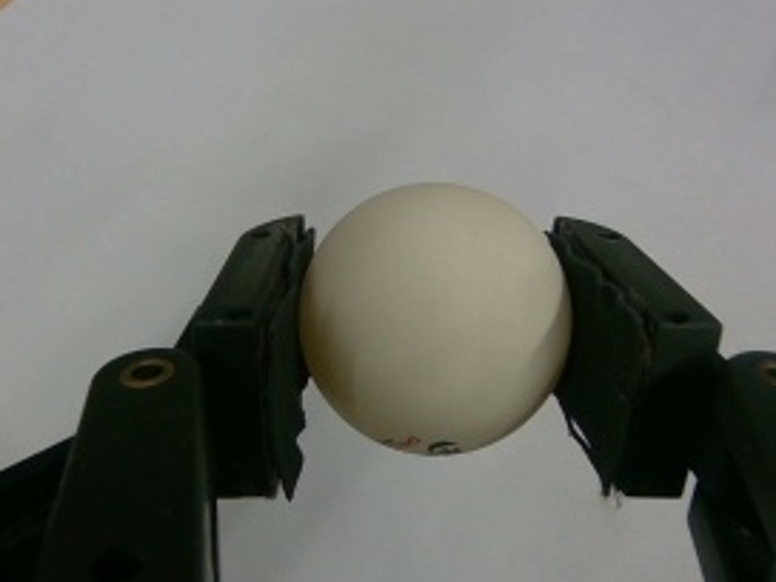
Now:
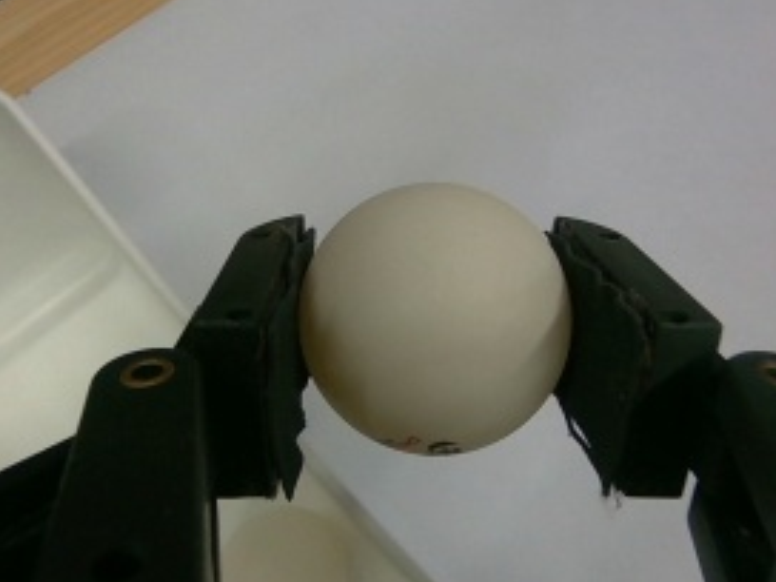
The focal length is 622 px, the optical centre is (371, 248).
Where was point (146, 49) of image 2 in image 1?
out of view
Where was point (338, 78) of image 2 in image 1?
[72, 205]
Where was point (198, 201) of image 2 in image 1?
out of view
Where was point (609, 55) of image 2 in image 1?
[399, 137]
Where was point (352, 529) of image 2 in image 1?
out of view
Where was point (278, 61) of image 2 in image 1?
out of view
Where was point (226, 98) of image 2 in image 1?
out of view
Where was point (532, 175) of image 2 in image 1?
hidden
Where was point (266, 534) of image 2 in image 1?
out of view
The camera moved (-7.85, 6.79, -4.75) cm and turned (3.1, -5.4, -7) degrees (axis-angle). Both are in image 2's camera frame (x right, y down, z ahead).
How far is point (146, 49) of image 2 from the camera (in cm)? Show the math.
Same point in image 1: out of view, so can't triangulate
Depth ~ 32.1 cm
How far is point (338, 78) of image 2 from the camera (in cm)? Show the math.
Same point in image 1: (72, 205)
Lens distortion: small
With the camera's turn undone = (72, 205) rotated by (-3.1, 5.4, 7) degrees = (147, 209)
Disparity in x = 147 - 338 = -191 px
Pixels from centre = 147 - 371 = -224 px
Depth = (focal length * move right - pixels from centre * move ahead) / disparity = (622 * (-7.85) - (-224) * (-4.75)) / (-191) = (-4882.7 - 1064) / (-191) = -5946.7 / (-191) = 31.1 cm
